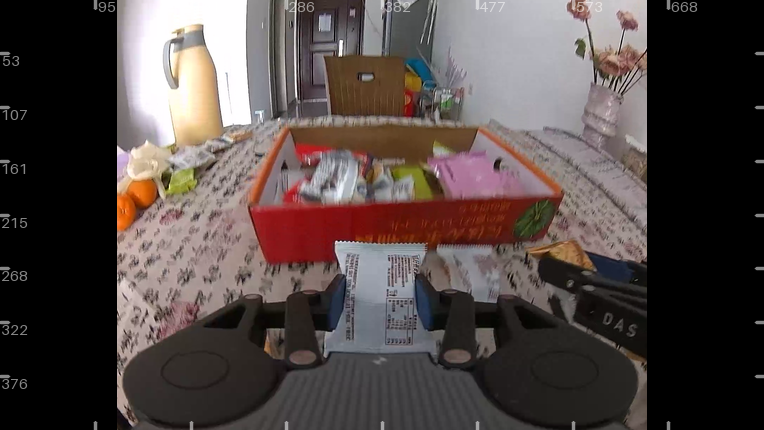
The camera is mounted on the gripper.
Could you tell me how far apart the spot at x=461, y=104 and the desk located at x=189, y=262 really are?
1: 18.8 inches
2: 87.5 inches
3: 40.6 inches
2: 87.5 inches
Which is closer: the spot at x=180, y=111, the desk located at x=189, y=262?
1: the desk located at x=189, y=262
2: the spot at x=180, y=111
1: the desk located at x=189, y=262
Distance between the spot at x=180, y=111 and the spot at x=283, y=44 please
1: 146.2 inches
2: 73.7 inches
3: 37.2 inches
1: 146.2 inches
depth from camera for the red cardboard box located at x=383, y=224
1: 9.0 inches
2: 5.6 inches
1: 9.0 inches
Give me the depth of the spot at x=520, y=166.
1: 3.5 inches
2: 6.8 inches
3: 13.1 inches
3: 13.1 inches
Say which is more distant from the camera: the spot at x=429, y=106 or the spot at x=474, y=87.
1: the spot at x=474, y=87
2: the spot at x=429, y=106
2: the spot at x=429, y=106
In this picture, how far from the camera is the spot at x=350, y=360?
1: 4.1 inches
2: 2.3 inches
2: 2.3 inches
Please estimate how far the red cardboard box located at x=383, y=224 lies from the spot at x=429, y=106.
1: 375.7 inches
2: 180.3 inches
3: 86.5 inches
3: 86.5 inches
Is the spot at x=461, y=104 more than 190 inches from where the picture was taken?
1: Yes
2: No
2: No
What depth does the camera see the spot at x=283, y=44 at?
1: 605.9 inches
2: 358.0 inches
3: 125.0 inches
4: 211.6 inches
3: 125.0 inches
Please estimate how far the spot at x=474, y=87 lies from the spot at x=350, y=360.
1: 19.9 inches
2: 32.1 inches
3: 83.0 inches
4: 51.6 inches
3: 83.0 inches
